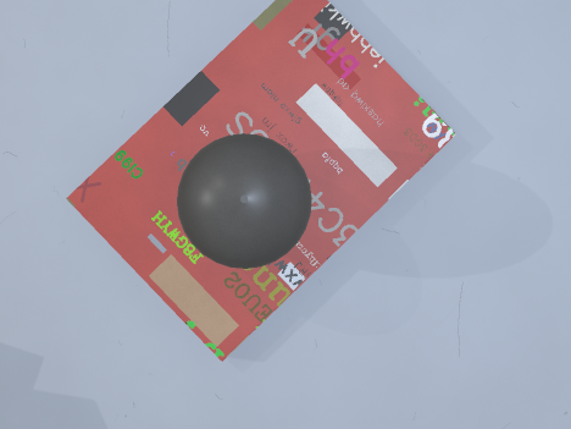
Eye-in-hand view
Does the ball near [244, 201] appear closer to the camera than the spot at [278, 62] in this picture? yes
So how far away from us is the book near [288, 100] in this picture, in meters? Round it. 0.33 m
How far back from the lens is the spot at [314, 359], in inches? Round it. 14 in
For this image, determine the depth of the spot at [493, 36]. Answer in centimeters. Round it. 35 cm
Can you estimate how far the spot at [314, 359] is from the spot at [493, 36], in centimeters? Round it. 22 cm
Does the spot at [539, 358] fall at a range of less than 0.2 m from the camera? no
